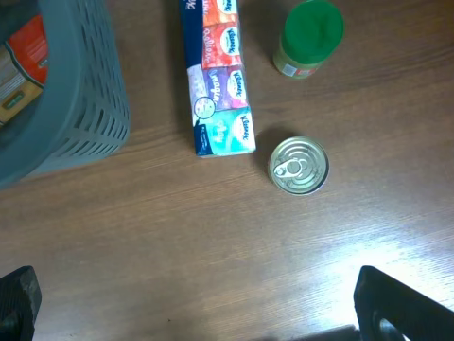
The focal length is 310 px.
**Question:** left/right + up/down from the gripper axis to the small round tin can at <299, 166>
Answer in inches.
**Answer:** Right by 5.0 inches, down by 3.5 inches

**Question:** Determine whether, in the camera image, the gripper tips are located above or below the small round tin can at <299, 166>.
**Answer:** Below

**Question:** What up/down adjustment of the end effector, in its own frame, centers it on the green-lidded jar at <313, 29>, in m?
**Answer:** Up by 0.072 meters

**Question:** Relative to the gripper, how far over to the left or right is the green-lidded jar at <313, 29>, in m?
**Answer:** Right by 0.128 meters

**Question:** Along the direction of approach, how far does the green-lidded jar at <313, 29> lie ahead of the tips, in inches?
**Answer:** 12.2 inches

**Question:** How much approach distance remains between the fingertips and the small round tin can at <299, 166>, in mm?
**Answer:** 291 millimeters

